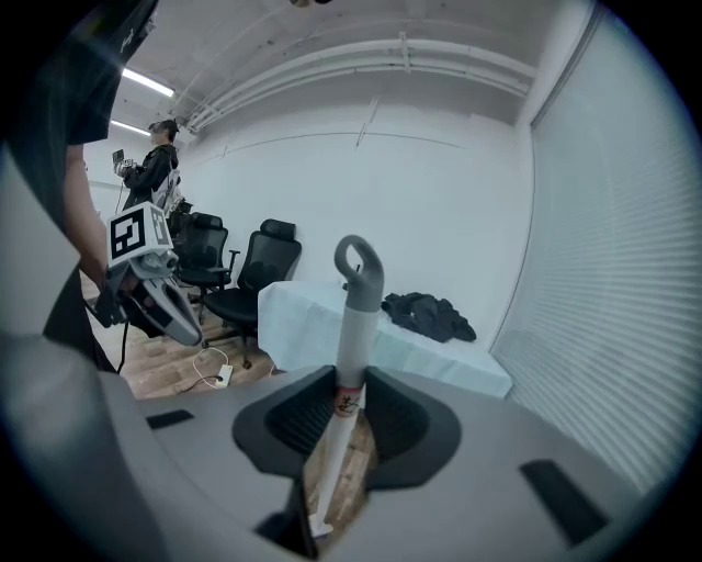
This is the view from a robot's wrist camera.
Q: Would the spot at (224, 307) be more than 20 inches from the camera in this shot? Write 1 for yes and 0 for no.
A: 1
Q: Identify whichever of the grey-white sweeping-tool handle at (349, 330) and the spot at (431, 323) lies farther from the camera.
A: the spot at (431, 323)
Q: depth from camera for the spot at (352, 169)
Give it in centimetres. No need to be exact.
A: about 125 centimetres
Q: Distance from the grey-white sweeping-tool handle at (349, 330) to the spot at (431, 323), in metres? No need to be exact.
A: about 0.77 metres
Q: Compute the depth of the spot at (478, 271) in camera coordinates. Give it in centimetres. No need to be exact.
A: about 98 centimetres
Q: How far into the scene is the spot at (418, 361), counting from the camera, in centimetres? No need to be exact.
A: about 61 centimetres
